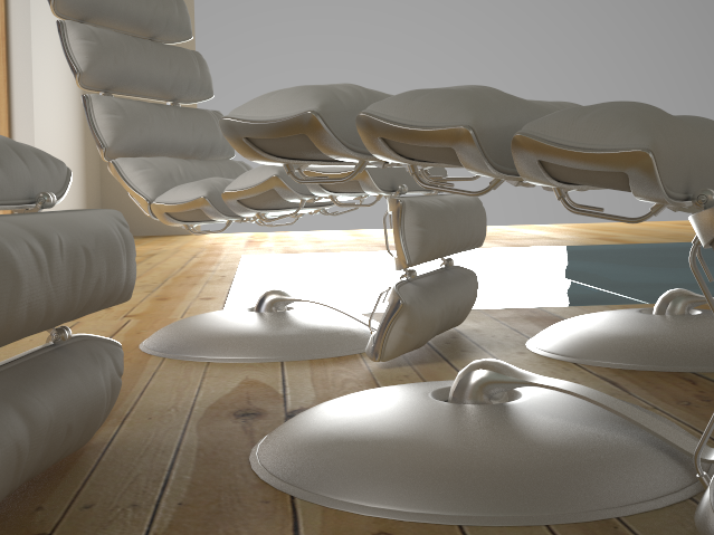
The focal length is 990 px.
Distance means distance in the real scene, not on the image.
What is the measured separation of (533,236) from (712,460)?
505 cm

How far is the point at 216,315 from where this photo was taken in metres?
2.08

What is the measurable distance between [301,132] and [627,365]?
3.09ft

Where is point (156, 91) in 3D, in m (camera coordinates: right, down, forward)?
(-0.45, -0.40, 2.20)

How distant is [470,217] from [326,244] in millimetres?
3741

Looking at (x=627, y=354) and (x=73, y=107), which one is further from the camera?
(x=73, y=107)

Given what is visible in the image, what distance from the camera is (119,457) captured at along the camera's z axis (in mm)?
1210

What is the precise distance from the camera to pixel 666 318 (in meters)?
1.86

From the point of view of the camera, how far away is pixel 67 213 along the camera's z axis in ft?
3.66

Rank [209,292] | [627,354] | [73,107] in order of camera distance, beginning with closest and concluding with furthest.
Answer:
[627,354], [209,292], [73,107]

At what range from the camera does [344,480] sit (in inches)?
40.5

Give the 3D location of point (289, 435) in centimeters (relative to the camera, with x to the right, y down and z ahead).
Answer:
(-8, 20, 118)

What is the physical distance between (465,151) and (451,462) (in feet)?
1.06

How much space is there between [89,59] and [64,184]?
0.75 metres

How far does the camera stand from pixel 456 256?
4485 millimetres

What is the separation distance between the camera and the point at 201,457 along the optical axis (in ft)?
3.95

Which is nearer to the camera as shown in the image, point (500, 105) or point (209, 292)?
point (500, 105)

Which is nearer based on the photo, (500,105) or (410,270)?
(500,105)

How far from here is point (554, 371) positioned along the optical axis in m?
1.71

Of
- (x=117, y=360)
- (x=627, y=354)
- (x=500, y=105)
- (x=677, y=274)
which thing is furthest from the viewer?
(x=677, y=274)

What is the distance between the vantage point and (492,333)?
2152mm

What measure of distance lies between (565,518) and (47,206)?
2.17ft

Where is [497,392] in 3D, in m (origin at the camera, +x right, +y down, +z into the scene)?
(0.16, 0.15, 1.18)
